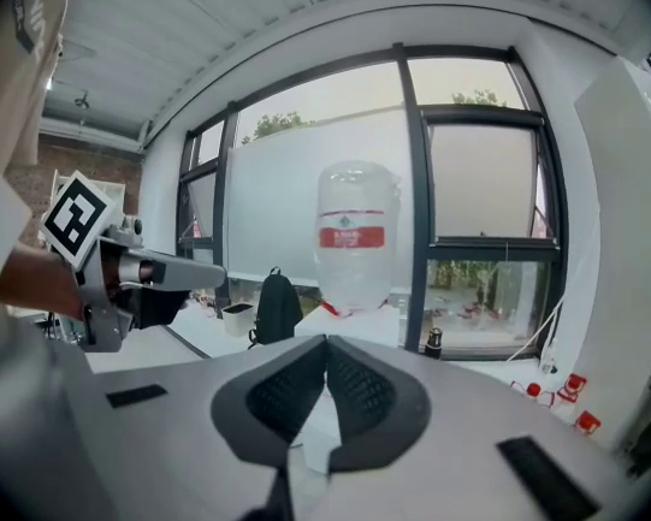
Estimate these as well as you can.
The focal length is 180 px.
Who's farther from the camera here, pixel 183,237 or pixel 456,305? Pixel 183,237, I'd say.
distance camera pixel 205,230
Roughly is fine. Somewhere near 1.76m.
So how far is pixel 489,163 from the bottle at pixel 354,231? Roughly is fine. Straight line: 1.10m.
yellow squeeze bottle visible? Nope.
